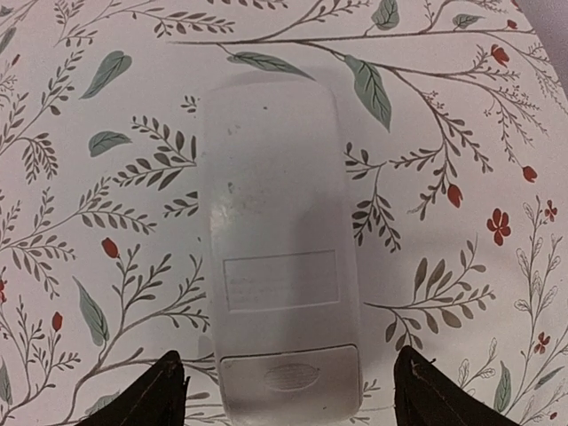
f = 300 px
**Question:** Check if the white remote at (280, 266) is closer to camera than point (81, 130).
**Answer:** yes

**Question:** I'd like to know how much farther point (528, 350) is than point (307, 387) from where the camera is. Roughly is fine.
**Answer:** about 1 inch

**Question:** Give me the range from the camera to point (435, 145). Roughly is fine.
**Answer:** about 5 inches

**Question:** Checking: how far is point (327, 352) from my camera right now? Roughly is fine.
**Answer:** about 4 inches

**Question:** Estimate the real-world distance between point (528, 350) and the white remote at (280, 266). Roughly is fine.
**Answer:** about 6 inches

